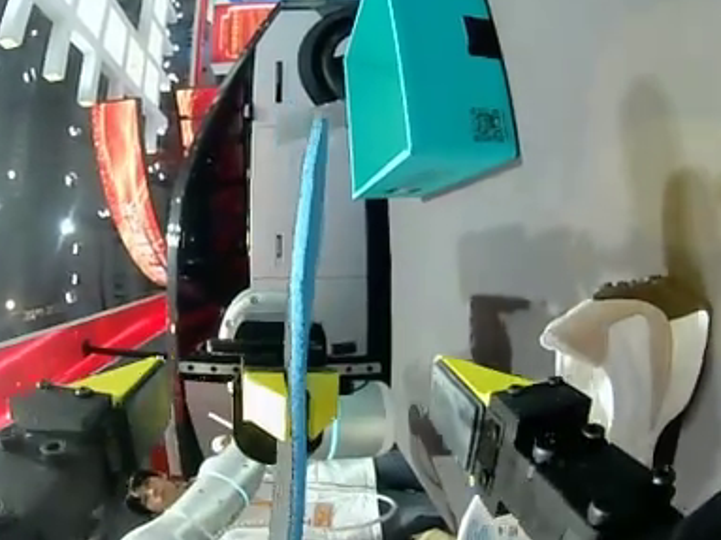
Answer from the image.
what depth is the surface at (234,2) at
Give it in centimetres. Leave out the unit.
567.5
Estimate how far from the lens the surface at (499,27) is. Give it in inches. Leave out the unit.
16.4
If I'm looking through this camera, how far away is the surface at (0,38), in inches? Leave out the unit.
121.3
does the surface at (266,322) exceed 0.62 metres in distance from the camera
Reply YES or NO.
NO
